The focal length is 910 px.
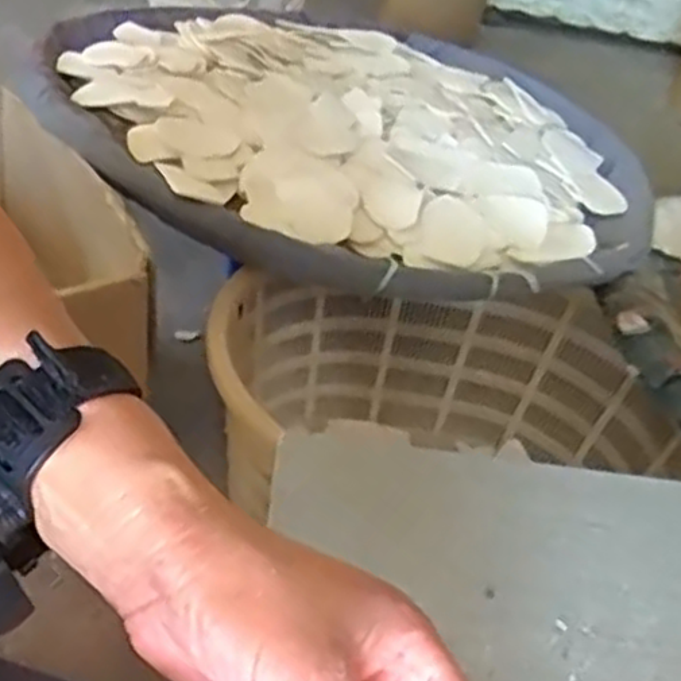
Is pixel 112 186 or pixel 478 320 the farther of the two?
pixel 478 320

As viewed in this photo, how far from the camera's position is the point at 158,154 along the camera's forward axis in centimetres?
112.6

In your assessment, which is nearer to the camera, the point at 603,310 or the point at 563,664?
the point at 563,664

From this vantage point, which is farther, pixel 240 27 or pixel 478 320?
pixel 240 27

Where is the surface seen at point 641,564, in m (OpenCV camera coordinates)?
(0.151, 0.114, 0.482)

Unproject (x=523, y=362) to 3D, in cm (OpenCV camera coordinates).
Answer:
(24.7, 2.9, 128.2)

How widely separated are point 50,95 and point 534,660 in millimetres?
983

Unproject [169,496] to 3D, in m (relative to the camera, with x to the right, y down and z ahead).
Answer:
(-0.053, 0.048, 0.273)

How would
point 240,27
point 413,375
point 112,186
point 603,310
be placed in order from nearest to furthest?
point 112,186 → point 603,310 → point 413,375 → point 240,27

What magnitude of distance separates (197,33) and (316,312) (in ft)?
1.999

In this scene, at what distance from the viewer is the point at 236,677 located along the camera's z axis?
0.253 meters

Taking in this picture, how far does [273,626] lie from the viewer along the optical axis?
253 mm

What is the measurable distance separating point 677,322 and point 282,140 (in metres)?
0.560

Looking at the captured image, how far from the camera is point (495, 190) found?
4.050 ft

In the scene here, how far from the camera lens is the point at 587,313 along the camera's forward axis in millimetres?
1213

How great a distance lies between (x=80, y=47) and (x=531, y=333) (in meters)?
0.807

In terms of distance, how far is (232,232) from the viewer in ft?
3.423

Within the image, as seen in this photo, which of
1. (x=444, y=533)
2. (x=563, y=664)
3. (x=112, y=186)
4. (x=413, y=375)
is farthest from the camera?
(x=413, y=375)

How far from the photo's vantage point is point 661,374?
1.024 meters

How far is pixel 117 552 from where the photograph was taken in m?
0.273

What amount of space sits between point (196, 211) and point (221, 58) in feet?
1.707

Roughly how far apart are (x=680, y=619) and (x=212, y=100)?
1050 mm

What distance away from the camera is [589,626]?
0.447 m
